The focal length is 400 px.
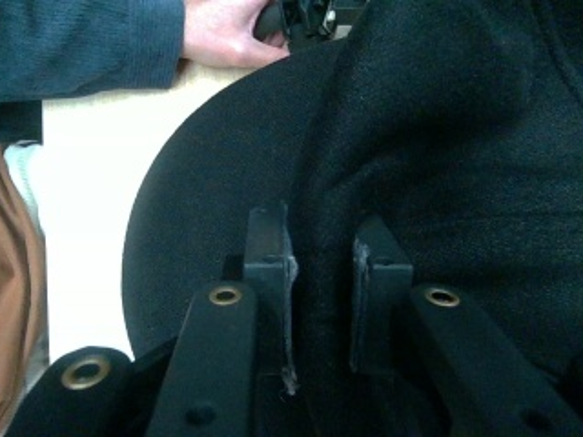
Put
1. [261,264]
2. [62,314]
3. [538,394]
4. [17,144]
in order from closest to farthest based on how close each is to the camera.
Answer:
[538,394], [261,264], [62,314], [17,144]

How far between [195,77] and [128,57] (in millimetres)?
71

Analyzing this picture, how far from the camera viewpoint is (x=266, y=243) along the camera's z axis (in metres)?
0.088

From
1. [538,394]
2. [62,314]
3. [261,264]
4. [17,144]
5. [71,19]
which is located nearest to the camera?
[538,394]

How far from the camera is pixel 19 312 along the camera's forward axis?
34.6 centimetres

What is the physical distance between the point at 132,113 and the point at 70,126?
0.193 ft

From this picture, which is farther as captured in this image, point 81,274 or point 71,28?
point 81,274

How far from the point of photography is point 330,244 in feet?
0.320

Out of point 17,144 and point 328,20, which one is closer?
point 328,20

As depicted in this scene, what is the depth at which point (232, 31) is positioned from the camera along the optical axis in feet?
1.128

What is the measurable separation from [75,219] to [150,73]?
0.150m

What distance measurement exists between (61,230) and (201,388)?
0.358m

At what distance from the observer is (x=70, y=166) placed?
359 mm

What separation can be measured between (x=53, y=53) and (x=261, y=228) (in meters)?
0.308

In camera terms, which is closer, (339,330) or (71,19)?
(339,330)

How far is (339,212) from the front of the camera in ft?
0.333

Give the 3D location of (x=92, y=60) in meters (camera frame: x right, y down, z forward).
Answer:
(-0.167, -0.132, 0.321)

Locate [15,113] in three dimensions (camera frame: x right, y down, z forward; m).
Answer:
(-0.281, -0.107, 0.385)

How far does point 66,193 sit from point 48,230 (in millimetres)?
37

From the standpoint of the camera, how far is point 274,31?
1.167ft

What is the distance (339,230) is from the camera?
0.325ft

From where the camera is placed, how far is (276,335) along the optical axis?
84 mm

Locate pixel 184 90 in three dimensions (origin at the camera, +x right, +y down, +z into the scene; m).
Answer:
(-0.105, -0.126, 0.384)
